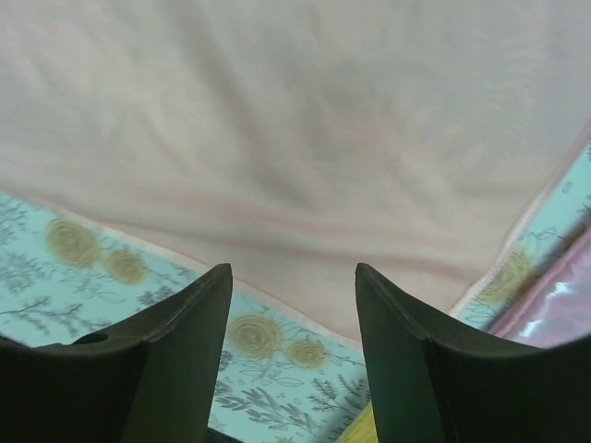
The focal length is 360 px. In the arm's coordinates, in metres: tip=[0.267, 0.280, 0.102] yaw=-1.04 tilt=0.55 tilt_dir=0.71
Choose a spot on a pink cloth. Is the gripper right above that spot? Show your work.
Pink cloth: pixel (550, 317)
Going straight down, the gripper lands at: (309, 211)
Offset right in the image: about 0.152 m
Offset up in the image: about -0.060 m
Image right, in the arm's axes = (cos(yaw), sin(yaw)) = (cos(-1.04), sin(-1.04)) = (0.506, -0.862)
Image up, in the arm's axes = (-sin(yaw), cos(yaw)) = (0.862, 0.506)
Move = offset right * image right + offset up * image up = 0.152 * (0.506, -0.862) + (-0.060) * (0.862, 0.506) = (0.025, -0.161) m
Goal = tip + move = (0.267, 0.280) + (0.025, -0.161) = (0.292, 0.119) m
Length of the move = sqrt(0.025^2 + (-0.161)^2) = 0.163 m
Lined up (within 0.02 m)? 0.163 >= 0.02, so no
